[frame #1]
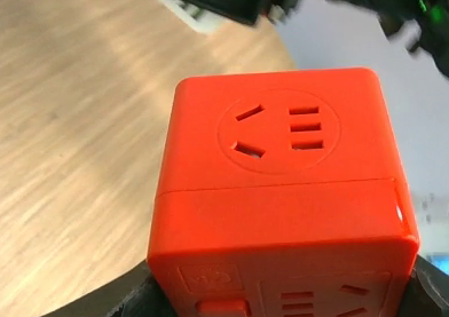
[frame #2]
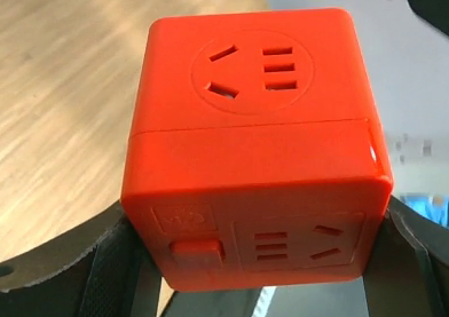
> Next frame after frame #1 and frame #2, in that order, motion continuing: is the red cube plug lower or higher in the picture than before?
higher
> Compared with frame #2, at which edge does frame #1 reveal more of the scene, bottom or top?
top
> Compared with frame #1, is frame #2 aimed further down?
yes
